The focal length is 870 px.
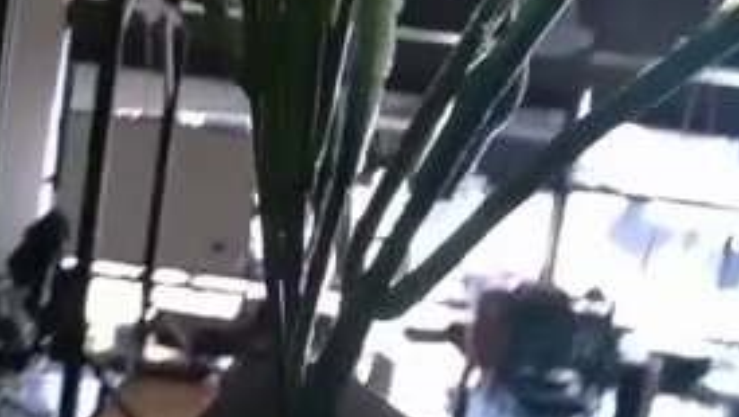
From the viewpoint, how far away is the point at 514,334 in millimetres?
4045

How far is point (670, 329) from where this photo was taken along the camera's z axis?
427.8 centimetres

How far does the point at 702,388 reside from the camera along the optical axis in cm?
417.2

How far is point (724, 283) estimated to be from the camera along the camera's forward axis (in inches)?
170.17

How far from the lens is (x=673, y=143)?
450.0 centimetres

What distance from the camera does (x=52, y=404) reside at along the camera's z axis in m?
1.779
